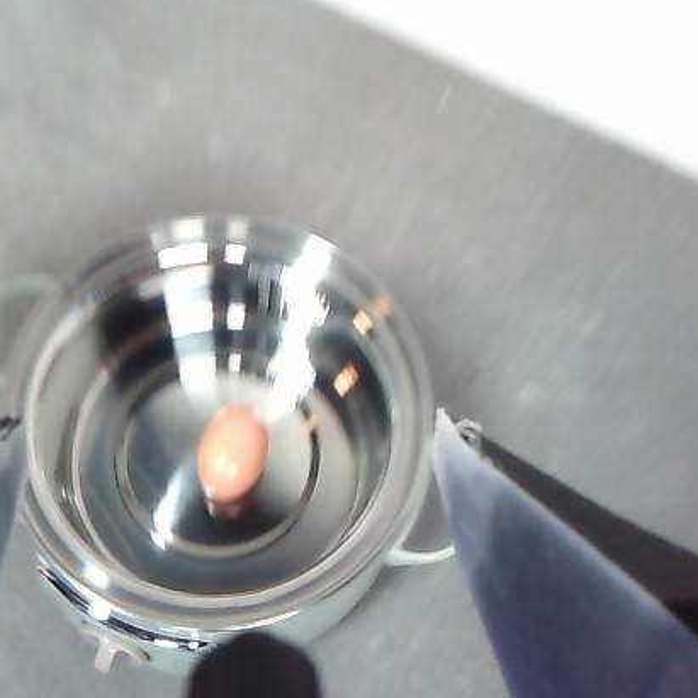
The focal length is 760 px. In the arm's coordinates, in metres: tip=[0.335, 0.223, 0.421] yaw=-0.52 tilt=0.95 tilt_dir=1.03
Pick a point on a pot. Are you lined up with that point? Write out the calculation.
Pot: pixel (55, 391)
Going straight down, the gripper lands at: (221, 667)
Offset right in the picture ≈ -0.101 m
Offset up in the picture ≈ 0.140 m
Picture right, in the arm's axes = (cos(yaw), sin(yaw)) = (cos(-0.52), sin(-0.52)) = (0.868, -0.497)
Picture up, in the arm's axes = (-sin(yaw), cos(yaw)) = (0.497, 0.868)
Move = offset right × picture right + offset up × picture up = -0.101 × (0.868, -0.497) + 0.140 × (0.497, 0.868) = (-0.018, 0.172) m
New position = tip + move = (0.335, 0.223) + (-0.018, 0.172) = (0.317, 0.395) m
Distance to move = √((-0.018)² + 0.172²) = 0.173 m
Lined up (within 0.02 m)? 0.173 ≥ 0.02, so no
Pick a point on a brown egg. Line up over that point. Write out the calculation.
Brown egg: pixel (233, 455)
Going straight down, the gripper lands at: (221, 667)
Offset right in the picture ≈ 0.005 m
Offset up in the picture ≈ 0.118 m
Picture right, in the arm's axes = (cos(yaw), sin(yaw)) = (cos(-0.52), sin(-0.52)) = (0.868, -0.497)
Picture up, in the arm's axes = (-sin(yaw), cos(yaw)) = (0.497, 0.868)
Move = offset right × picture right + offset up × picture up = 0.005 × (0.868, -0.497) + 0.118 × (0.497, 0.868) = (0.063, 0.100) m
New position = tip + move = (0.335, 0.223) + (0.063, 0.100) = (0.398, 0.323) m
Distance to move = √(0.063² + 0.100²) = 0.118 m
Lined up already (within 0.02 m)? 0.118 ≥ 0.02, so no
